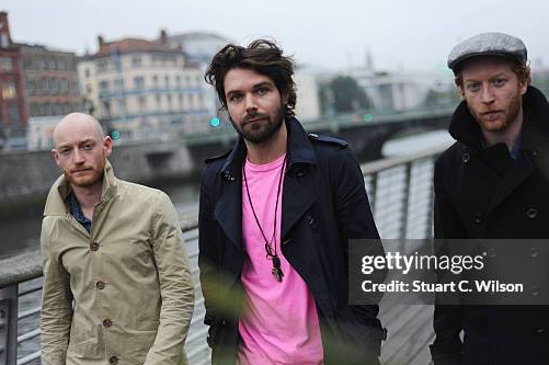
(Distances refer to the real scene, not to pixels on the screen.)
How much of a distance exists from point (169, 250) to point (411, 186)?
4.57 m

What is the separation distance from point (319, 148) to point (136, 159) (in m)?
41.3

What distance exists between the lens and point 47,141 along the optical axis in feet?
132

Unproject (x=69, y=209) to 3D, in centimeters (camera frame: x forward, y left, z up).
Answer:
(229, 57, -8)

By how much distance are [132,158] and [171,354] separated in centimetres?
4090

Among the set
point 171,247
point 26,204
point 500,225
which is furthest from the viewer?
point 26,204

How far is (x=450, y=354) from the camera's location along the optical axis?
6.61 feet

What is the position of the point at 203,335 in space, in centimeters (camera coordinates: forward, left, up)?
(449, 39, -84)

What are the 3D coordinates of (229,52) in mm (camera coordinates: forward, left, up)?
(2101, 114, 332)

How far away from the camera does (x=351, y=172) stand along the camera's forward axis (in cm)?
206

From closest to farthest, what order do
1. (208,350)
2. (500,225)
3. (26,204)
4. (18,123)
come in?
1. (500,225)
2. (208,350)
3. (26,204)
4. (18,123)

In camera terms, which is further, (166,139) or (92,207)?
(166,139)

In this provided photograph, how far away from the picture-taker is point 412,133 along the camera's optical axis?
165 feet

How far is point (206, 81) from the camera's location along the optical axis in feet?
7.62

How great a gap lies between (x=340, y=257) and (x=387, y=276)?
0.64ft

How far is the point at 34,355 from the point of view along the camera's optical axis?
3.05 m

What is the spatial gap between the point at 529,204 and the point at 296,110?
0.75m

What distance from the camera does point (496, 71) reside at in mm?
1859

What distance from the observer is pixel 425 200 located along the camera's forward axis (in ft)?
23.2

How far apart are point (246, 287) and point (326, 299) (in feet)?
0.75

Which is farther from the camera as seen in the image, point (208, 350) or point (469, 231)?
point (208, 350)

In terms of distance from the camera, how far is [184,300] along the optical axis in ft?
7.31

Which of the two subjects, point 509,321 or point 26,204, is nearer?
point 509,321
